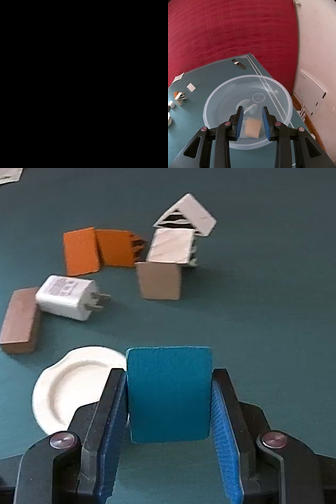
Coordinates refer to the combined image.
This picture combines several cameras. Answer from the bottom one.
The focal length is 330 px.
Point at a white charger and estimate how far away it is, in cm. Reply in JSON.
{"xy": [70, 298], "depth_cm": 23.5}
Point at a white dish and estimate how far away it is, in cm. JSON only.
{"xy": [74, 386], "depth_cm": 18.5}
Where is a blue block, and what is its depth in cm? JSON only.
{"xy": [168, 391], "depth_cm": 10.7}
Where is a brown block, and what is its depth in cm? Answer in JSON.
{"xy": [20, 320], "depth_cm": 23.4}
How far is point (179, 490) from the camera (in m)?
0.153
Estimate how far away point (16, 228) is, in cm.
36.4
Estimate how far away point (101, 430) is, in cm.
7.9
